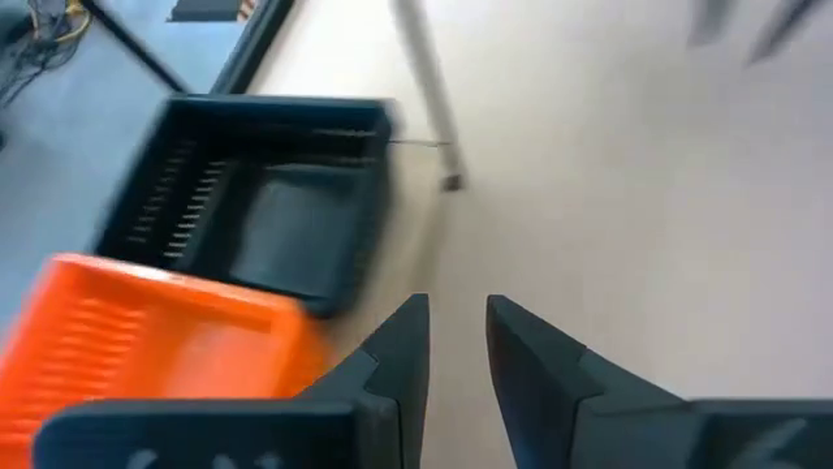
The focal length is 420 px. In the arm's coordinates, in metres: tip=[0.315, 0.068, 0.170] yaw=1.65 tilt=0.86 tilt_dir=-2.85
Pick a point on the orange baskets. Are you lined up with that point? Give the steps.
Orange baskets: at (156, 345)
Spot straight below the gripper: (503, 395)
Gap right in the image ≈ -0.237 m
Gap up in the image ≈ 0.037 m
Image right, in the arm's axes = (cos(yaw), sin(yaw)) = (cos(1.65), sin(1.65)) = (-0.079, 0.997)
Image up, in the arm's axes = (-sin(yaw), cos(yaw)) = (-0.997, -0.079)
Move = gap right * image right + gap up * image up = -0.237 * (-0.079, 0.997) + 0.037 * (-0.997, -0.079) = (-0.018, -0.239) m
Target = tip + move = (0.315, 0.068) + (-0.018, -0.239) = (0.297, -0.171) m
Distance to move = sqrt((-0.018)^2 + (-0.239)^2) = 0.240 m
Lined up (within 0.02 m)? 0.240 >= 0.02, so no
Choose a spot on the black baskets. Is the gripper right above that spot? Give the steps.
Black baskets: at (260, 215)
Spot straight below the gripper: (503, 395)
Gap right in the image ≈ -0.178 m
Gap up in the image ≈ 0.141 m
Image right, in the arm's axes = (cos(yaw), sin(yaw)) = (cos(1.65), sin(1.65)) = (-0.079, 0.997)
Image up, in the arm's axes = (-sin(yaw), cos(yaw)) = (-0.997, -0.079)
Move = gap right * image right + gap up * image up = -0.178 * (-0.079, 0.997) + 0.141 * (-0.997, -0.079) = (-0.127, -0.189) m
Target = tip + move = (0.315, 0.068) + (-0.127, -0.189) = (0.188, -0.121) m
Distance to move = sqrt((-0.127)^2 + (-0.189)^2) = 0.228 m
Lined up (within 0.02 m)? 0.228 >= 0.02, so no
